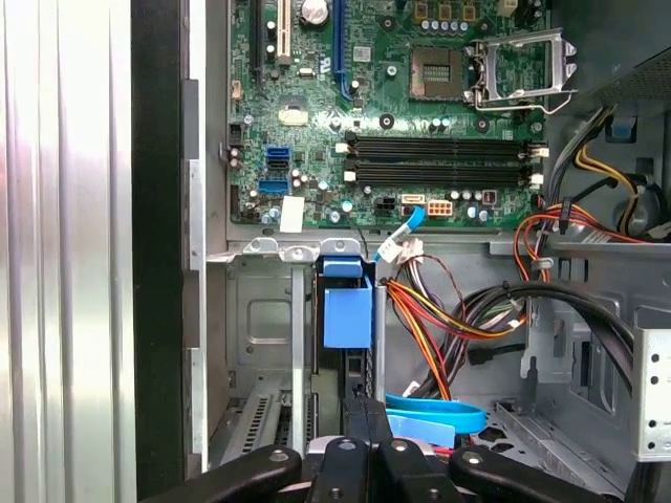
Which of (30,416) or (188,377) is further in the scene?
(30,416)

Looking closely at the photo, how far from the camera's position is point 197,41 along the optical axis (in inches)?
6.48

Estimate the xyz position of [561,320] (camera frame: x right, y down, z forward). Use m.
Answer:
(0.158, 0.044, 0.289)

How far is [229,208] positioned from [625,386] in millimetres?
284

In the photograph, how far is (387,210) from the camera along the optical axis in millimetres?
319

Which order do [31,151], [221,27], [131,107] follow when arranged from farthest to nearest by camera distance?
[31,151] > [221,27] > [131,107]

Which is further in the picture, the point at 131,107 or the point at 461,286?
the point at 461,286

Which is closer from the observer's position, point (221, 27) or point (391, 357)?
point (221, 27)

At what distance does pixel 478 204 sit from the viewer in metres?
0.324

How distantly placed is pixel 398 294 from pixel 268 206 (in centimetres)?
11.8

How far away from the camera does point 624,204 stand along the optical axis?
33.9 centimetres

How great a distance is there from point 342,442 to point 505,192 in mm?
267

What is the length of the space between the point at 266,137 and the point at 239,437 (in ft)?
0.689

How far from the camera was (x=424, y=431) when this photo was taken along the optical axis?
0.626 feet

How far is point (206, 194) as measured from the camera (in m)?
0.169

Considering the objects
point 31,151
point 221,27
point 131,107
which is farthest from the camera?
point 31,151

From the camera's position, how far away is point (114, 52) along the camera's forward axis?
32.4cm

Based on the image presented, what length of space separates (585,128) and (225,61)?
27.8cm

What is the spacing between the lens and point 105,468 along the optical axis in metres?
0.339

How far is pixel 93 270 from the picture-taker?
13.05 inches

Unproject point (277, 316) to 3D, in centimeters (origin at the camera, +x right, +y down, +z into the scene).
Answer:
(-4.7, 4.9, 33.7)

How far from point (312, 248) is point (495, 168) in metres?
0.202

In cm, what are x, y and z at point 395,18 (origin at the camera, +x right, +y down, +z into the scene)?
(4.6, -18.4, 31.7)
